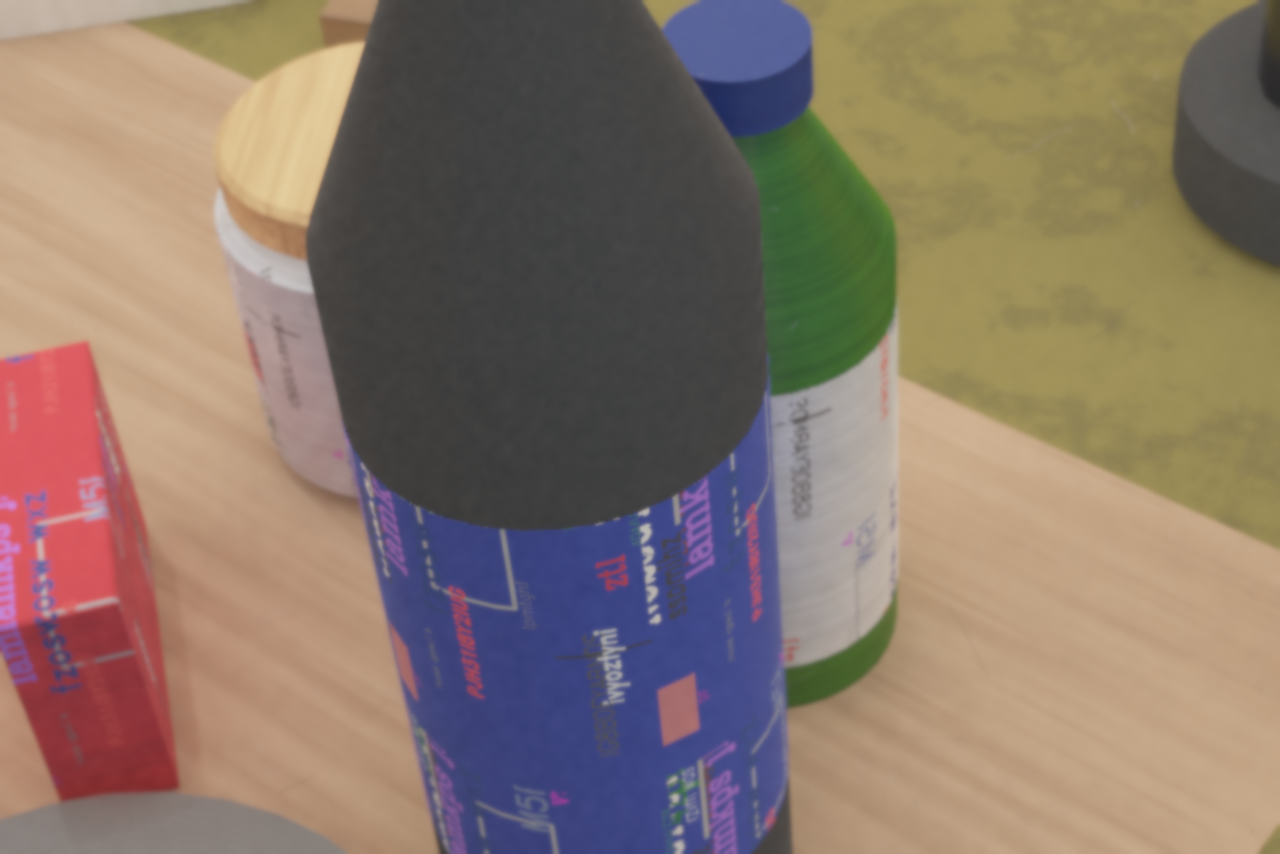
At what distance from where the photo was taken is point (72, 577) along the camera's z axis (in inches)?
20.04

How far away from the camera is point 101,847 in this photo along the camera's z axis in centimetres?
52.1

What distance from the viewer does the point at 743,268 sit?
1.249 ft

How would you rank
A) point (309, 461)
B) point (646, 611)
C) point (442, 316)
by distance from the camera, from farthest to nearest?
point (309, 461), point (646, 611), point (442, 316)

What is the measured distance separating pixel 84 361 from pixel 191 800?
110mm

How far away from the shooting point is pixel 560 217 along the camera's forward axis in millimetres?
358

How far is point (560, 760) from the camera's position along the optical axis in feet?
1.416

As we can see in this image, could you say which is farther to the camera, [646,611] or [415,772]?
[415,772]

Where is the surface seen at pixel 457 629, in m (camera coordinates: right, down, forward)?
(-0.032, 0.036, 0.414)

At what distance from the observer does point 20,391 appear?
0.555m

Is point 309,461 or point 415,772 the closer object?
point 415,772

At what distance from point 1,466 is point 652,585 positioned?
0.199 m

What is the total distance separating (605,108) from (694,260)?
30 millimetres

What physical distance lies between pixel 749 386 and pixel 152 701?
195mm

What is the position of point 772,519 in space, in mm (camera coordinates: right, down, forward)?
(24, 17, 432)

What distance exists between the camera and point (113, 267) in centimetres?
69.1

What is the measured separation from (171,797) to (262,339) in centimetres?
11.9

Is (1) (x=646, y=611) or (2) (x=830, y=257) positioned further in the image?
(2) (x=830, y=257)

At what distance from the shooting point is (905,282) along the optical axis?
660 mm

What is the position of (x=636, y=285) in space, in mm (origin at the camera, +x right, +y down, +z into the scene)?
(-1, -22, 365)

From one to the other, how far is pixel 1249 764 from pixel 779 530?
0.121m

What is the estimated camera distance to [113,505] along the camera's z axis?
1.771 feet

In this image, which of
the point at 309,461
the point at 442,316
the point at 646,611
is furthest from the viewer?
the point at 309,461
